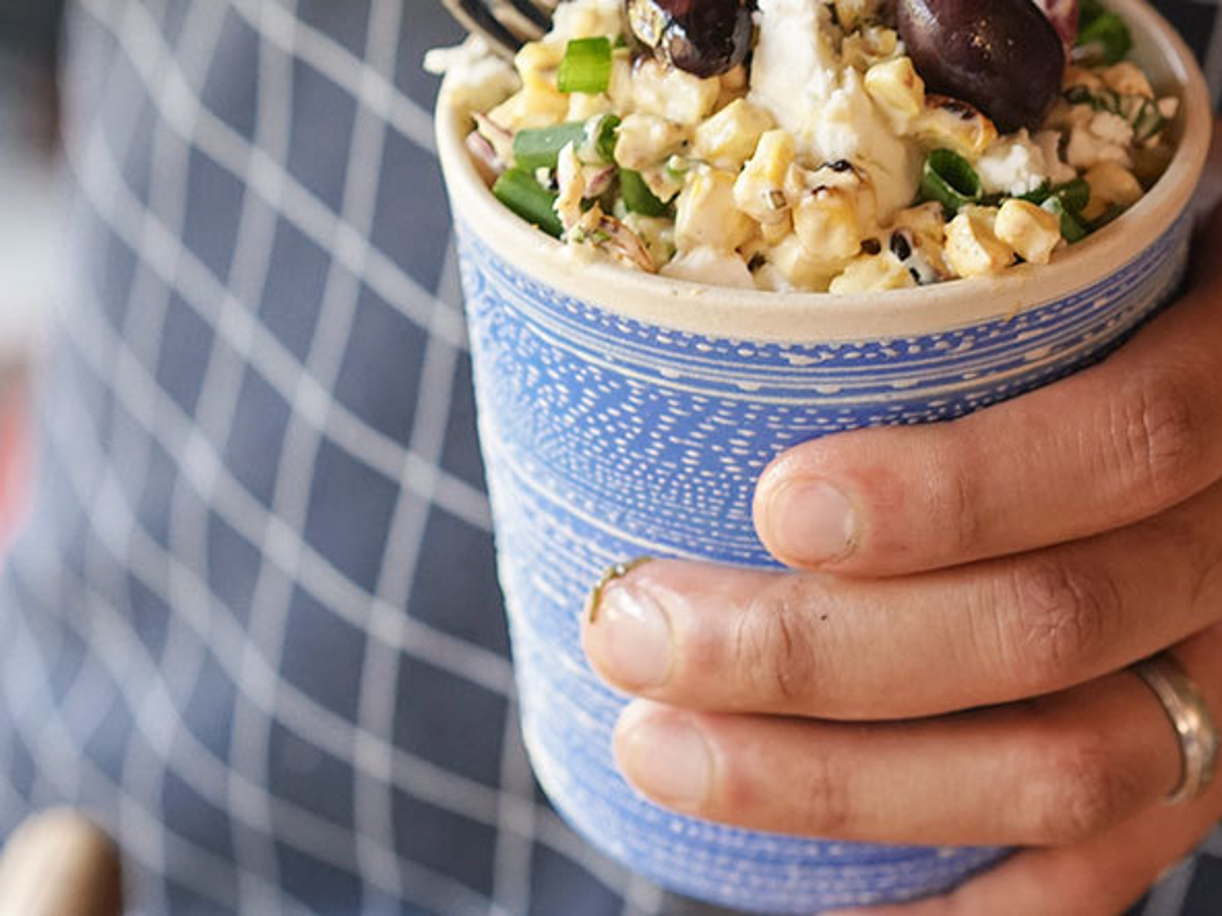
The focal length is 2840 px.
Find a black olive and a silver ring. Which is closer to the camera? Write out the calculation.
Black olive: pixel (979, 38), depth ≈ 33.1 cm
Silver ring: pixel (1183, 722), depth ≈ 36.6 cm
Comparison: 33.1 < 36.6
Closer to the camera: black olive
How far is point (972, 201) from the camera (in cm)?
33.3
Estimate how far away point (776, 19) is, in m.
0.34
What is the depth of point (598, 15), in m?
0.35
